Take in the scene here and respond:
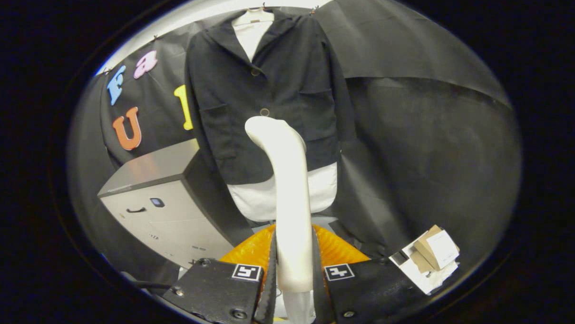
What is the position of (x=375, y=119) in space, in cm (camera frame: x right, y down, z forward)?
(39.6, -22.6, 58.9)

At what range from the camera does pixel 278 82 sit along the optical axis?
0.331 m

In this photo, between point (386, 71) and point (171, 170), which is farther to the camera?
point (386, 71)

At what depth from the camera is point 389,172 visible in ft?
2.132

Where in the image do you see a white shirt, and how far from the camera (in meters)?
(321, 191), 0.448 meters

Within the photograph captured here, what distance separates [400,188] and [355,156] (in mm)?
354

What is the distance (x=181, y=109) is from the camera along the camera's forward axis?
65.4 cm

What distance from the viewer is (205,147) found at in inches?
15.38

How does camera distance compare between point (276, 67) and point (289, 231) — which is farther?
point (276, 67)

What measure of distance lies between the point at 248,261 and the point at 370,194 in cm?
98.7

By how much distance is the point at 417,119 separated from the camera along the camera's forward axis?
38.4 cm

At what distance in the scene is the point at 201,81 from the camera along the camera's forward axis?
290mm

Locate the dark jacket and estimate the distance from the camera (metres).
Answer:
(274, 86), 0.333 metres

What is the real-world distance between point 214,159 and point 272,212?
25.2 cm

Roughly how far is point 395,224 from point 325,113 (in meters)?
0.901

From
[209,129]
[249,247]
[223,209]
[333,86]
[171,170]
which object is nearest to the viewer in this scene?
[249,247]

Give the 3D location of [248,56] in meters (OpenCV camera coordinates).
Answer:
(-0.103, -0.304, 0.285)

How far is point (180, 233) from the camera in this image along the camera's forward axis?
1.194 ft

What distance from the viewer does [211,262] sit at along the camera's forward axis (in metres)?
0.062

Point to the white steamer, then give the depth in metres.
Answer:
(287, 191), 0.125 metres
